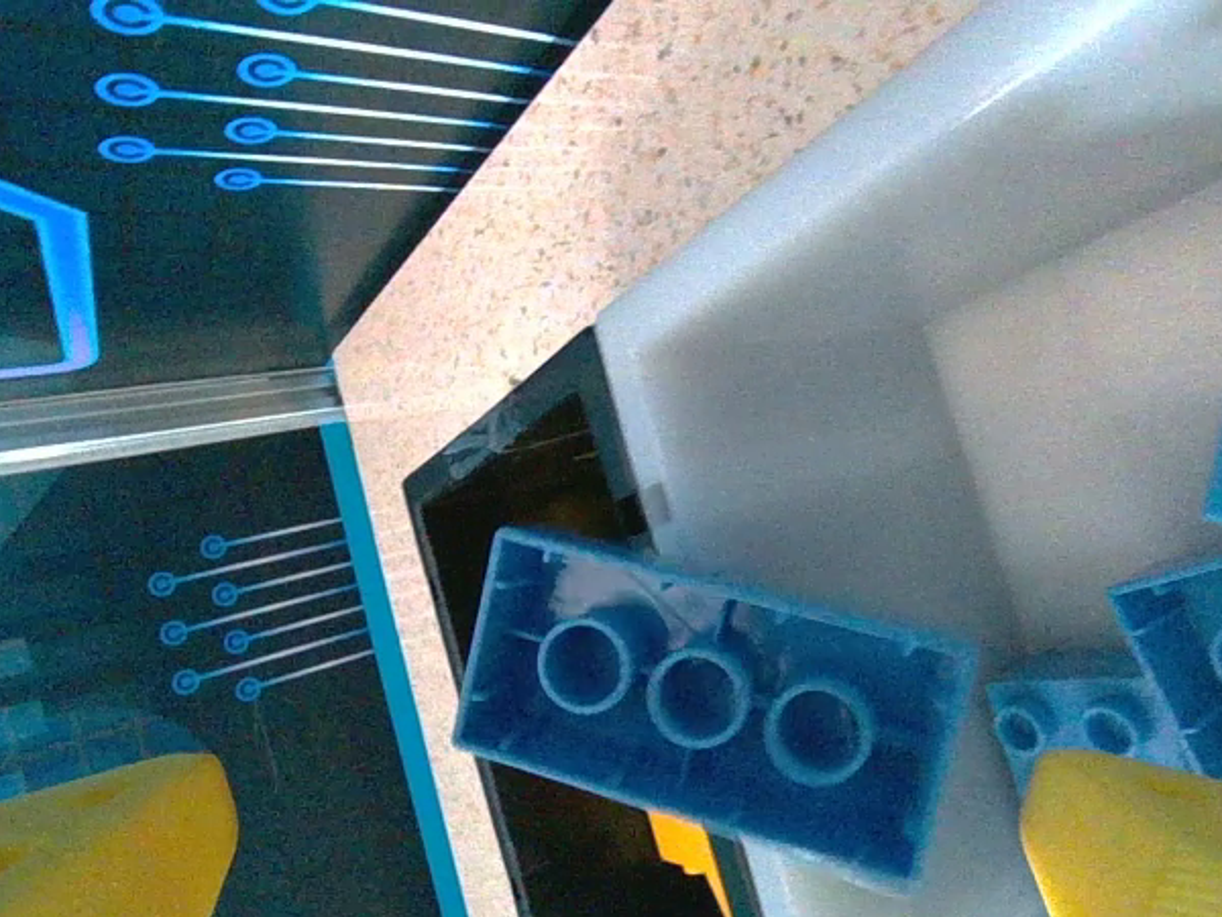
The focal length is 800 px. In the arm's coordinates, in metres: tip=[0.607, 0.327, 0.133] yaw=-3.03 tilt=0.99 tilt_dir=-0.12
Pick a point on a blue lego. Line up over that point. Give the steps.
Blue lego: pixel (632, 681)
Where the gripper would land: (761, 735)
Error right in the image ≈ -0.015 m
Error up in the image ≈ 0.005 m
Image right, in the arm's axes = (cos(yaw), sin(yaw)) = (cos(-3.03), sin(-3.03)) = (-0.994, -0.111)
Image up, in the arm's axes = (-sin(yaw), cos(yaw)) = (0.111, -0.994)
Move = error right × image right + error up × image up = -0.015 × (-0.994, -0.111) + 0.005 × (0.111, -0.994) = (0.015, -0.003) m
Goal = tip + move = (0.607, 0.327) + (0.015, -0.003) = (0.622, 0.324) m
Length of the move = √(0.015² + (-0.003)²) = 0.015 m
Lined up to begin with (within 0.02 m)? 0.015 < 0.02, so yes
